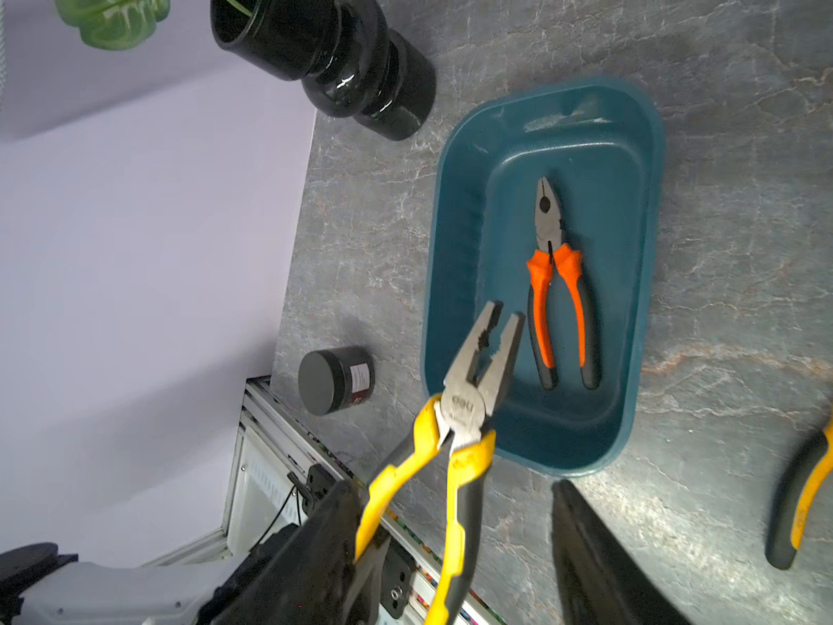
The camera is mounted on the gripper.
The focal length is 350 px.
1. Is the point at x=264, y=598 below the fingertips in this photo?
Yes.
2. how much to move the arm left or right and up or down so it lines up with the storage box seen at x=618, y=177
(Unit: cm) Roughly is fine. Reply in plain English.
Relative to where the gripper currently aims, the storage box seen at x=618, y=177 lies 13 centimeters right and 5 centimeters up.
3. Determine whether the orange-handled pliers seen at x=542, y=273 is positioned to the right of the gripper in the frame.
yes
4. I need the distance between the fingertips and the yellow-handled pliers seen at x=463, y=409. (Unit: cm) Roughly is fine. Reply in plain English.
From the fingertips, the distance to the yellow-handled pliers seen at x=463, y=409 comes to 6 centimeters.
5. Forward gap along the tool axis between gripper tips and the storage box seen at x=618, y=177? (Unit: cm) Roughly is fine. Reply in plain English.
The forward offset of the storage box seen at x=618, y=177 from the gripper's fingertips along the tool axis is 22 centimeters.
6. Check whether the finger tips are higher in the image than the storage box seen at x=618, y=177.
No.
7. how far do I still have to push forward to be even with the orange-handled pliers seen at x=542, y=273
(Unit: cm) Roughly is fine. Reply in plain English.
Counting only the direction the gripper points, the orange-handled pliers seen at x=542, y=273 are ahead of the jaw tips by 21 centimeters.
